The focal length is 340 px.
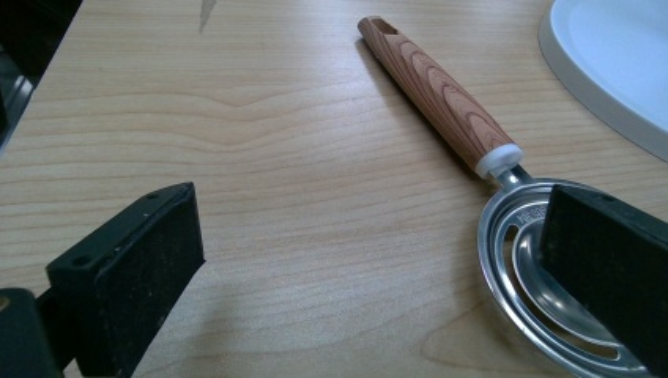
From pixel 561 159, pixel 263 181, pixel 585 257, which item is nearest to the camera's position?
pixel 585 257

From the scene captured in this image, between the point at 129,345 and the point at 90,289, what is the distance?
1.5cm

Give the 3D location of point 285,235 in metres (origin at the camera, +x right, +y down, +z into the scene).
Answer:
(-0.017, 0.017, 0.123)

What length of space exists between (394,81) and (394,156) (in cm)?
5.4

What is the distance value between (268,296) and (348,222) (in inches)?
1.54

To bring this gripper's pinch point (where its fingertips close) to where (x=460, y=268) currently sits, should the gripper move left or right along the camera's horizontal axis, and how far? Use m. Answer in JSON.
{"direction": "right", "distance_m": 0.035}

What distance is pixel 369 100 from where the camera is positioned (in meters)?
0.17

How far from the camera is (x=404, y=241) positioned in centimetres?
12.5

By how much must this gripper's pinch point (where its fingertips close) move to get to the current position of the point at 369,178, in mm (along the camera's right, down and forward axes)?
(5, -6, 30)

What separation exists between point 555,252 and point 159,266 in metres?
0.10

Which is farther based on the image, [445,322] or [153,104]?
[153,104]

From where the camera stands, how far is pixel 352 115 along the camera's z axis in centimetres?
16.3

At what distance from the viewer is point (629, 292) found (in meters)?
0.07

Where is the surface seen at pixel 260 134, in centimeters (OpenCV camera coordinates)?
(-3.2, -2.4, 15.1)

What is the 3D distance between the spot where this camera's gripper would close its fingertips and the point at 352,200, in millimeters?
23

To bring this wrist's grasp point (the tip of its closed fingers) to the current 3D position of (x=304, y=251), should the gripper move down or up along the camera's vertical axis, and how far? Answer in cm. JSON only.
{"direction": "down", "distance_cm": 2.0}

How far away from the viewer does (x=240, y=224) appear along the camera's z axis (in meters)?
0.12

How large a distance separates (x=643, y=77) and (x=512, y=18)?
8.9cm

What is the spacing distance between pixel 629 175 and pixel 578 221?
0.11 m

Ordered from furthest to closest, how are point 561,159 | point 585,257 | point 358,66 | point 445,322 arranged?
point 358,66 > point 561,159 > point 445,322 > point 585,257

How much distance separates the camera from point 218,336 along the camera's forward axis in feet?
0.33

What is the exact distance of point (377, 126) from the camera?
0.16 m

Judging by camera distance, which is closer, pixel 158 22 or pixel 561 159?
pixel 561 159

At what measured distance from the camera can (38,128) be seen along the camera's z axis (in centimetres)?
14.4

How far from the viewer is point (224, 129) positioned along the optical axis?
151 mm

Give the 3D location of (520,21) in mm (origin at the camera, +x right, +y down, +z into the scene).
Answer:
(128, -116, 233)

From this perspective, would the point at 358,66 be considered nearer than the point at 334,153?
No
